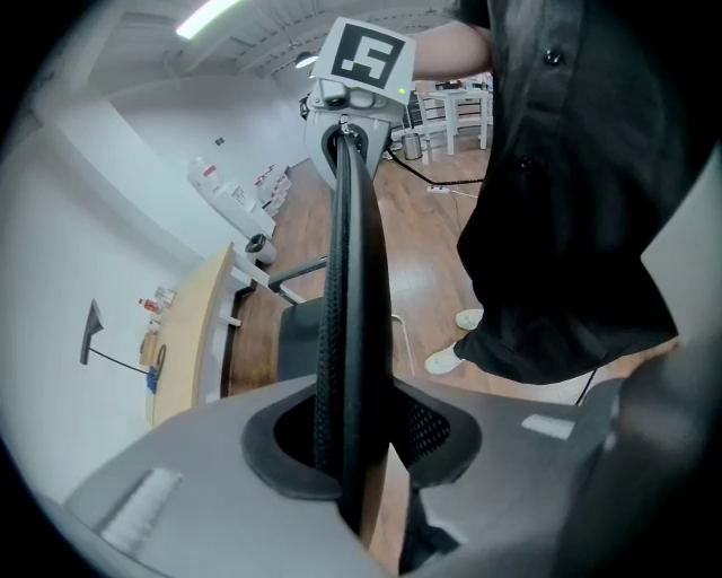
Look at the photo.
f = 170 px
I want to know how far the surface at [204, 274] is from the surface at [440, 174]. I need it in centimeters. I get 214.9 centimeters.
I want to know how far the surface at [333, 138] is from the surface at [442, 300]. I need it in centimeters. I get 100.6 centimeters.
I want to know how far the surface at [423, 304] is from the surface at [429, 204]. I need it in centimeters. I get 92.7 centimeters.
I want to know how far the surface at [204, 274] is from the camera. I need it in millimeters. The depth is 681 millimeters.
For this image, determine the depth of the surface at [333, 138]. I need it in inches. Around 6.1 inches.
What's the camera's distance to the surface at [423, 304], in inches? About 39.5 inches from the camera.
